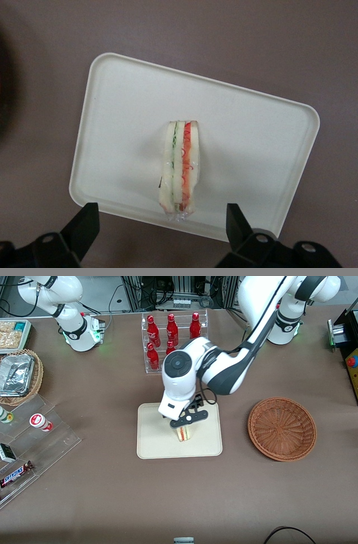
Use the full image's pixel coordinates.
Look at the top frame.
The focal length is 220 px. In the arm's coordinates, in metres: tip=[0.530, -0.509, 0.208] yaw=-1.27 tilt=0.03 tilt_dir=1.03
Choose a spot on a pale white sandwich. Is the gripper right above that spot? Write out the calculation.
Pale white sandwich: at (180, 167)
Where the gripper would land: (173, 156)
Error right in the image: about 0.010 m
Error up in the image: about -0.014 m
Image right, in the arm's axes = (cos(yaw), sin(yaw)) = (cos(-1.27), sin(-1.27)) = (0.296, -0.955)
Image up, in the arm's axes = (-sin(yaw), cos(yaw)) = (0.955, 0.296)
Move = error right * image right + error up * image up = 0.010 * (0.296, -0.955) + (-0.014) * (0.955, 0.296) = (-0.010, -0.014) m
New position = tip + move = (0.530, -0.509) + (-0.010, -0.014) = (0.520, -0.523) m
Distance to move = sqrt((-0.010)^2 + (-0.014)^2) = 0.017 m
Lined up (within 0.02 m)? 0.017 < 0.02, so yes
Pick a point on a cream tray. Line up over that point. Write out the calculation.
Cream tray: at (251, 145)
Where the gripper would land: (173, 156)
Error right in the image: about 0.130 m
Error up in the image: about 0.007 m
Image right, in the arm's axes = (cos(yaw), sin(yaw)) = (cos(-1.27), sin(-1.27)) = (0.296, -0.955)
Image up, in the arm's axes = (-sin(yaw), cos(yaw)) = (0.955, 0.296)
Move = error right * image right + error up * image up = 0.130 * (0.296, -0.955) + 0.007 * (0.955, 0.296) = (0.045, -0.122) m
New position = tip + move = (0.530, -0.509) + (0.045, -0.122) = (0.575, -0.631) m
Distance to move = sqrt(0.045^2 + (-0.122)^2) = 0.130 m
Lined up before the move (within 0.02 m)? 0.130 >= 0.02, so no
